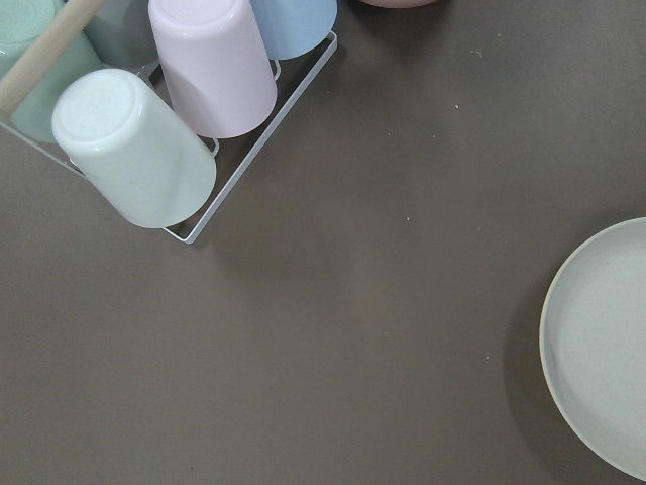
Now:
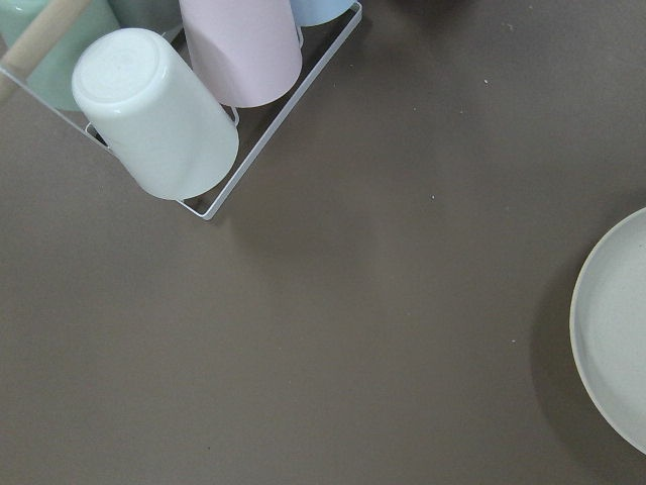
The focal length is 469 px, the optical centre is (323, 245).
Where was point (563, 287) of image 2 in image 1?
[534, 304]
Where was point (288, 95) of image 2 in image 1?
[265, 123]
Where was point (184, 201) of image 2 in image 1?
[166, 228]
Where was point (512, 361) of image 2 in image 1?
[486, 376]
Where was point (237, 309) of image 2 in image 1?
[219, 331]
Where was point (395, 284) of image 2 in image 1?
[372, 303]
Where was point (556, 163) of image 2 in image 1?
[525, 184]
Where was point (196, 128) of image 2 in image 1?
[173, 162]
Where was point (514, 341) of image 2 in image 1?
[487, 357]
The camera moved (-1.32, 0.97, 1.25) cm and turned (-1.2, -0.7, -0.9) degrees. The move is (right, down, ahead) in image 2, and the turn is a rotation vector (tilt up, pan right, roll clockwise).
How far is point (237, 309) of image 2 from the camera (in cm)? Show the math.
In image 1: (219, 331)
Lens distortion: small
With the camera's turn undone = (219, 331) rotated by (1.2, 0.7, 0.9) degrees = (224, 319)
Shift in x = 224 − 237 = -13 px
Pixels from centre = 224 − 323 = -99 px
Depth = (focal length × move right − pixels from centre × move ahead) / shift = (469 × (-1.32) − (-99) × 1.25) / (-13) = (-619.08 − (-123.75)) / (-13) = -495.33 / (-13) = 38.1 cm
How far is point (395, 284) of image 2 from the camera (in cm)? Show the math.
In image 1: (372, 303)
Lens distortion: small
With the camera's turn undone = (372, 303) rotated by (1.2, 0.7, 0.9) degrees = (377, 294)
Shift in x = 377 − 395 = -18 px
Pixels from centre = 377 − 323 = 54 px
Depth = (focal length × move right − pixels from centre × move ahead) / shift = (469 × (-1.32) − 54 × 1.25) / (-18) = (-619.08 − 67.5) / (-18) = -686.58 / (-18) = 38.1 cm
